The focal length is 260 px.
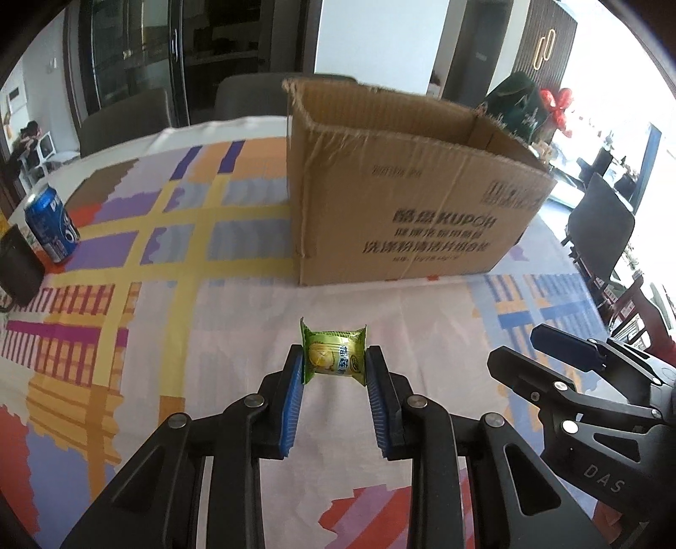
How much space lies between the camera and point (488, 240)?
0.710 feet

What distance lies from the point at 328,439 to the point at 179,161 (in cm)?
47.2

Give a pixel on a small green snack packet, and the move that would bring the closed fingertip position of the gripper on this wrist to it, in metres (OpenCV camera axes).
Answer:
(334, 358), offset (0.000, -0.004, -0.019)

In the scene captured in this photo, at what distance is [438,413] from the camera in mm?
66

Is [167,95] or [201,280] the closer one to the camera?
[201,280]

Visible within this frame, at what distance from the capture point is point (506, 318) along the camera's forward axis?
243 millimetres

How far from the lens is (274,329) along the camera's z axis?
0.209m

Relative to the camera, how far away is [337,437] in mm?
165

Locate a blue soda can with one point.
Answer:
(52, 224)

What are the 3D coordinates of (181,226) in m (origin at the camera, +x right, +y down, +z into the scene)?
(-0.183, -0.072, 0.267)

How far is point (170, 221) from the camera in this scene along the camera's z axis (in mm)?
271

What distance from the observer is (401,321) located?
0.228 metres

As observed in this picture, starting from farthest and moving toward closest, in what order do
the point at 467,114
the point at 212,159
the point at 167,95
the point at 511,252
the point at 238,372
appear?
the point at 167,95, the point at 212,159, the point at 511,252, the point at 467,114, the point at 238,372

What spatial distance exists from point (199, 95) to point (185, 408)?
3511 mm

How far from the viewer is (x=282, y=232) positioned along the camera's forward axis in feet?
0.904

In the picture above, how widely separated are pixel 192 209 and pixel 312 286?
0.644 feet

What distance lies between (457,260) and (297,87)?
233mm

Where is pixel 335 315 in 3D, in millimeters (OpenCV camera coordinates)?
(1, 25, 224)

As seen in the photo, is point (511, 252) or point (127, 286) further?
point (511, 252)
